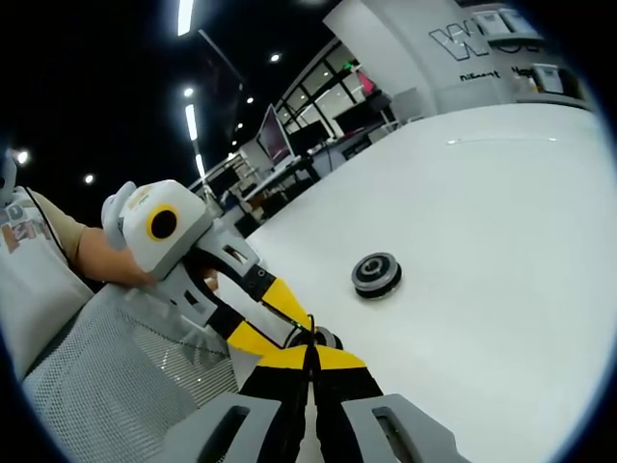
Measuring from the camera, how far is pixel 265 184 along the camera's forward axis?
691 mm

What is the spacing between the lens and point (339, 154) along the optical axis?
1.830 m

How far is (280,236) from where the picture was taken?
42.9 centimetres

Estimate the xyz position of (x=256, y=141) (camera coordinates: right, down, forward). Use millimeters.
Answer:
(-1230, -2326, 4084)

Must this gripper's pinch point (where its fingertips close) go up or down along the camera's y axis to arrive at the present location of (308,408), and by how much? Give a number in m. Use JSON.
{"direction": "down", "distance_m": 0.052}

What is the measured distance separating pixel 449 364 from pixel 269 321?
185mm

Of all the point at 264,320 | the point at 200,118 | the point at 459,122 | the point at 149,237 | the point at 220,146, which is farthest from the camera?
the point at 220,146

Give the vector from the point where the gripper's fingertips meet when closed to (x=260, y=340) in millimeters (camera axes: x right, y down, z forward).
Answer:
(-39, 5, 2)

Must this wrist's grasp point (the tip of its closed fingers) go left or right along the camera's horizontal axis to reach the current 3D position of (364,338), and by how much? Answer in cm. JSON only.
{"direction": "right", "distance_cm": 3.6}

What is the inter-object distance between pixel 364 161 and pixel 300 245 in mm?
399

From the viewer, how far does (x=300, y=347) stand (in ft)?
0.321

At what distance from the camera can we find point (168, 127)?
203.1 centimetres

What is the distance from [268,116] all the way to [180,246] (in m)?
0.767

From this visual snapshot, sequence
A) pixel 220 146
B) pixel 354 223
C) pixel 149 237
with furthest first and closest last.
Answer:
pixel 220 146
pixel 354 223
pixel 149 237

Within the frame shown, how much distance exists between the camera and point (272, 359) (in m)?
0.082

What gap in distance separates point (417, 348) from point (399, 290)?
5.6 centimetres

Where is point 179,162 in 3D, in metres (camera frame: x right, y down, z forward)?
(-2.535, -1.571, 3.105)

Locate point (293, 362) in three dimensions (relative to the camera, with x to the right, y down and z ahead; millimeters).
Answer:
(-8, 53, 81)

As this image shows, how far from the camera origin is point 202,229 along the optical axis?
0.519 feet

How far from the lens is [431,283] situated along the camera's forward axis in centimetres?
13.9

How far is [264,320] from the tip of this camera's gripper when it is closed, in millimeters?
116

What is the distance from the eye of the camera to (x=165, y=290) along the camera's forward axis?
137 mm

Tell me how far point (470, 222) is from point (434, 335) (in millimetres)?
124

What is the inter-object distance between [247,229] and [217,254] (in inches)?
126.12

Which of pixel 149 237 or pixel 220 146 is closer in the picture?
pixel 149 237

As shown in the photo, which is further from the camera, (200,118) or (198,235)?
(200,118)

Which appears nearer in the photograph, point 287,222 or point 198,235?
point 198,235
